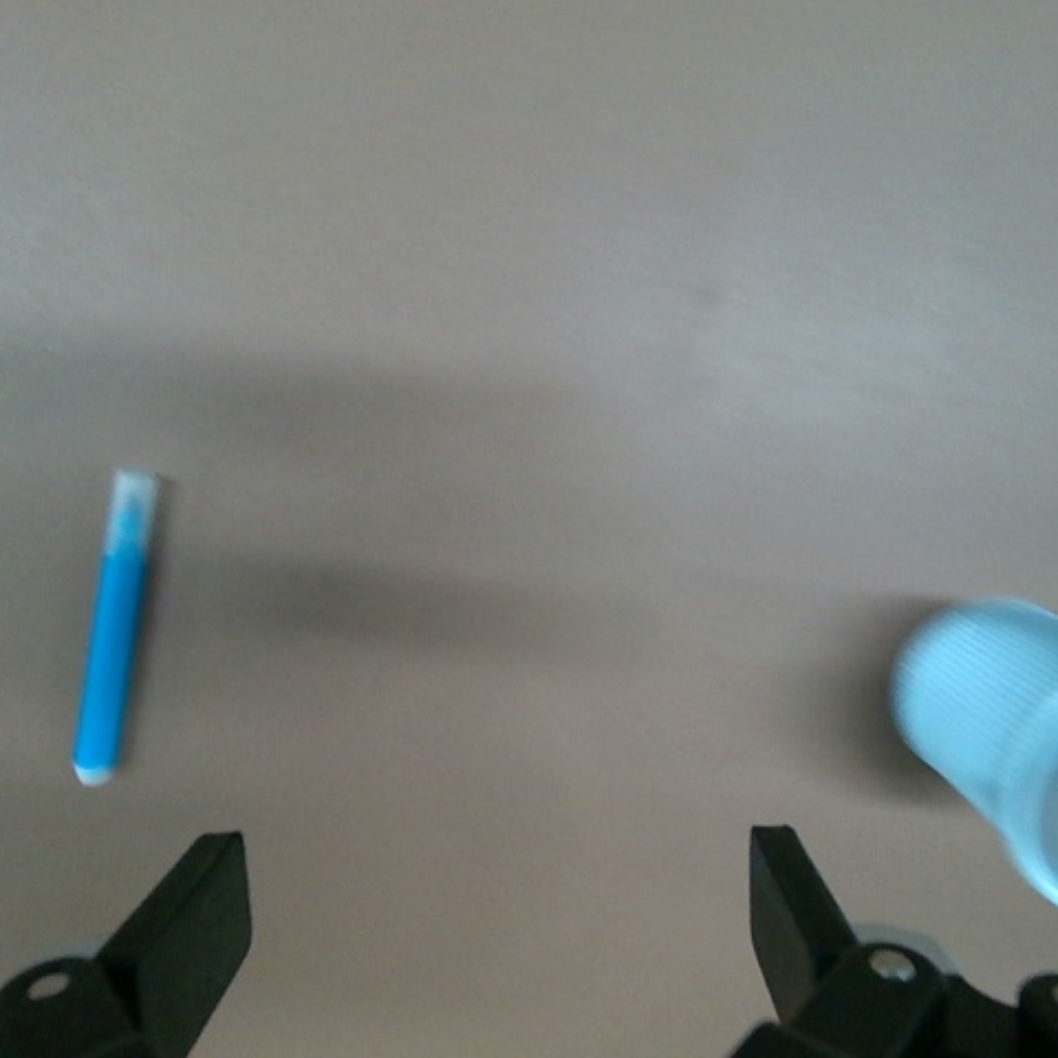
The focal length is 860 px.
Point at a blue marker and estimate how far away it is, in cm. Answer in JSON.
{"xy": [115, 629], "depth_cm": 34.0}
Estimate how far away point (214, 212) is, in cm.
32.0
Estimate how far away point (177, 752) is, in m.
0.361
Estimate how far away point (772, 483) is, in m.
0.340
